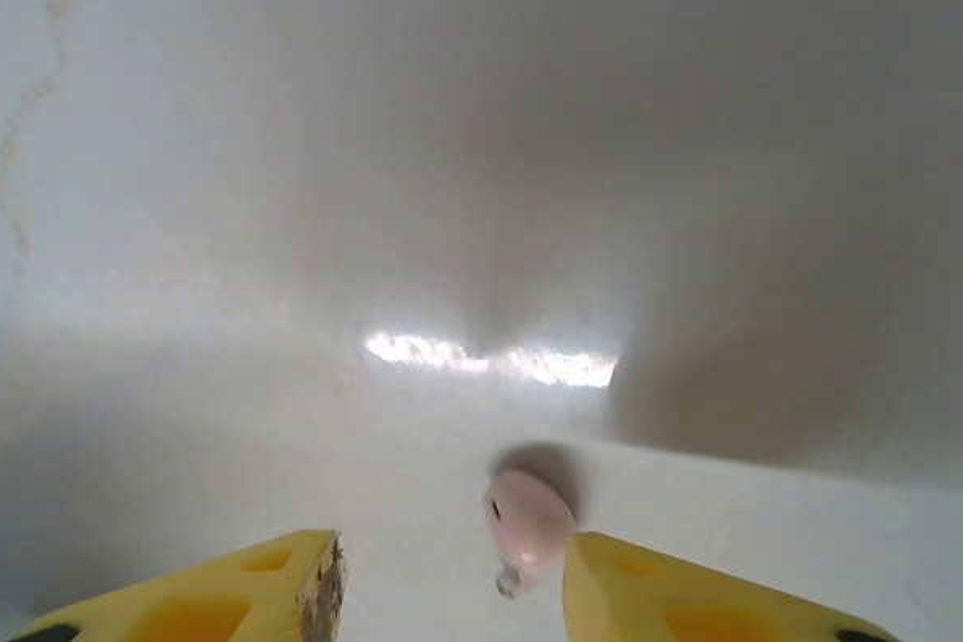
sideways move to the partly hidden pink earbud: right by 1.3cm
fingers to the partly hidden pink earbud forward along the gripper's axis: 1.3cm
